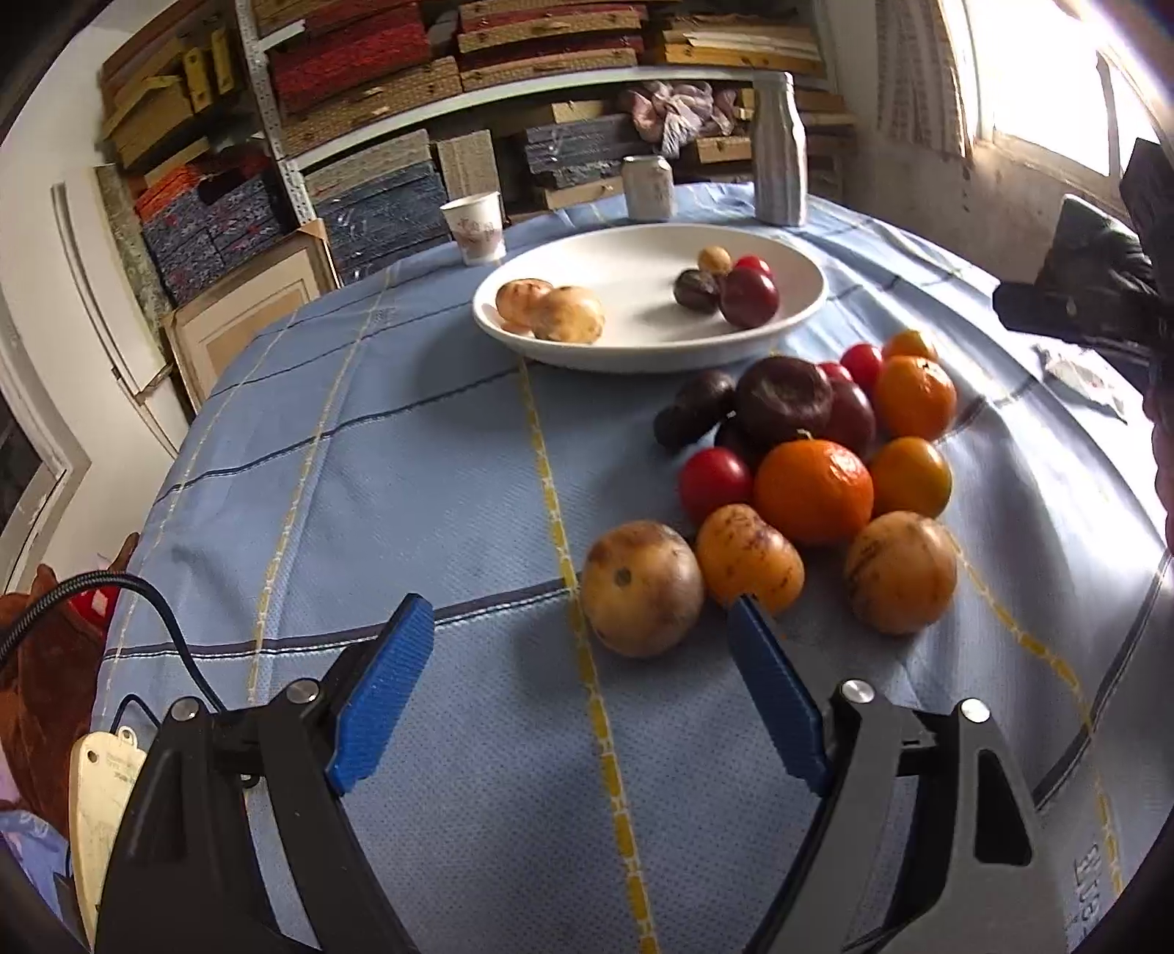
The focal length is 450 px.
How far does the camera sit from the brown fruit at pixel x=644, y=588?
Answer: Close to 133 mm.
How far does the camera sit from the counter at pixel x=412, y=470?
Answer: Close to 238 mm.
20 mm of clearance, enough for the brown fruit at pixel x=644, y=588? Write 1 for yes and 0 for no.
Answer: 0
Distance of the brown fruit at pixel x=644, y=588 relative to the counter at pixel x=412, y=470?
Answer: It comes to 159 mm.
